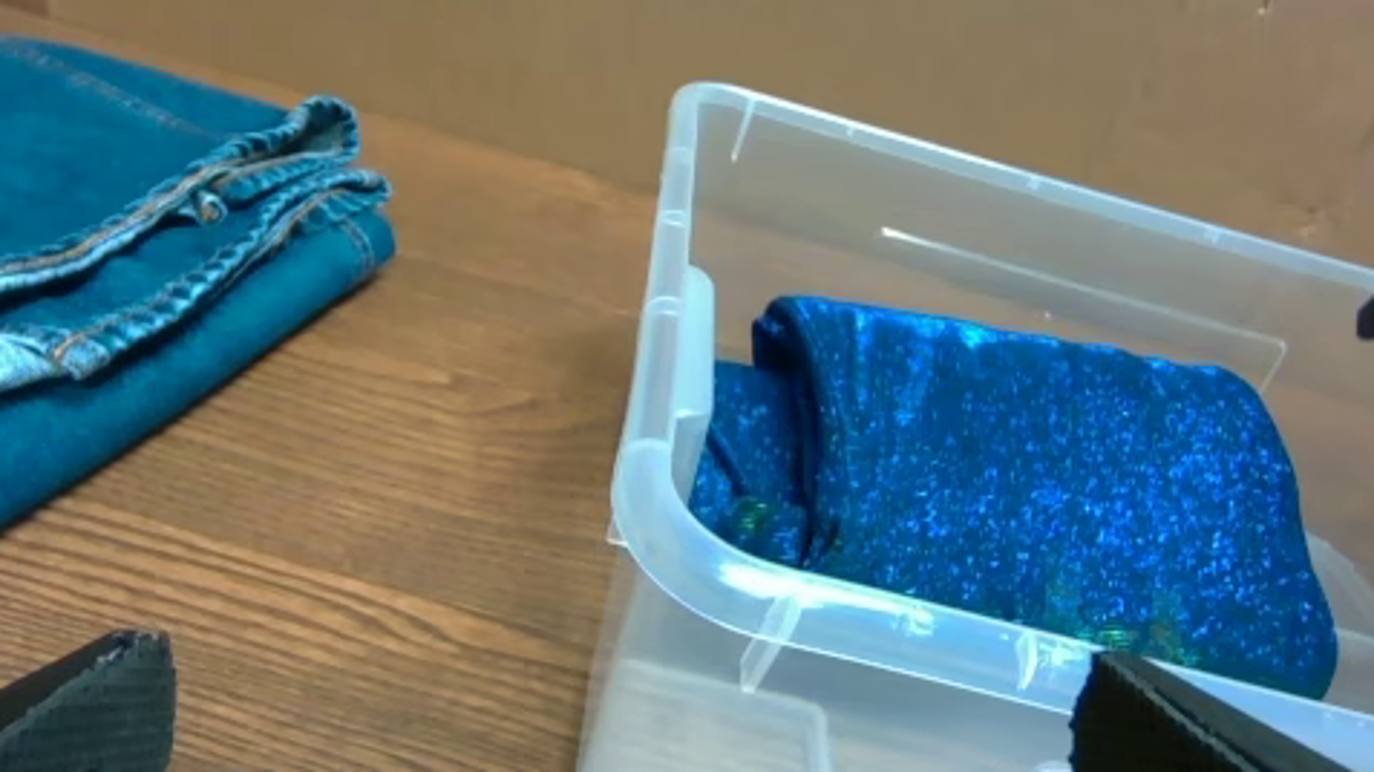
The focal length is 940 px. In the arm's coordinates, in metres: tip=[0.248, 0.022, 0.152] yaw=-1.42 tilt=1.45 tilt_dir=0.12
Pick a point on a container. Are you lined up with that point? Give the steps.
Container: pixel (825, 715)
Where the gripper would land if it went straight down: below the picture
Error right in the picture ≈ 0.057 m
Error up in the picture ≈ 0.050 m
Picture right, in the arm's axes = (cos(yaw), sin(yaw)) = (cos(-1.42), sin(-1.42)) = (0.150, -0.989)
Picture up, in the arm's axes = (-sin(yaw), cos(yaw)) = (0.989, 0.150)
Move = error right × picture right + error up × picture up = 0.057 × (0.150, -0.989) + 0.050 × (0.989, 0.150) = (0.058, -0.049) m
Target = tip + move = (0.248, 0.022) + (0.058, -0.049) = (0.306, -0.027) m
Length of the move = √(0.058² + (-0.049)²) = 0.076 m
Lined up (within 0.02 m)? 0.076 ≥ 0.02, so no
